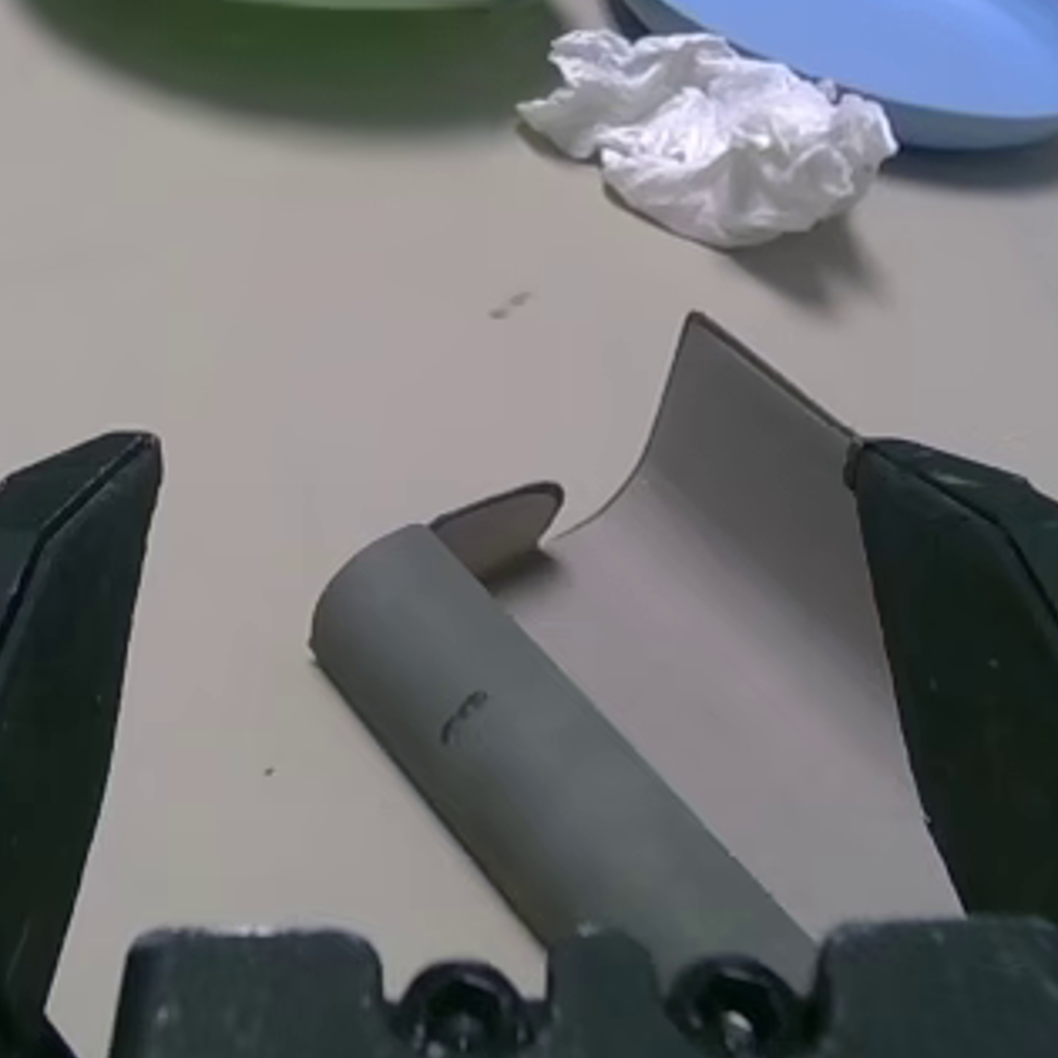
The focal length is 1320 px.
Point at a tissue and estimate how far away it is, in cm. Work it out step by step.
Location: (723, 146)
Edges: (565, 82), (858, 201)
Apparent size = √((858 − 565)² + (201 − 82)²) = 316 px
Actual size ≈ 8.8 cm
Distance = focal length × actual size / apparent size = 1320 × 8.8 / 316 = 36.8 cm
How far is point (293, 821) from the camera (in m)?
0.210
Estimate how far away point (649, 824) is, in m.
0.194
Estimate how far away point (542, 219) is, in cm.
36.0
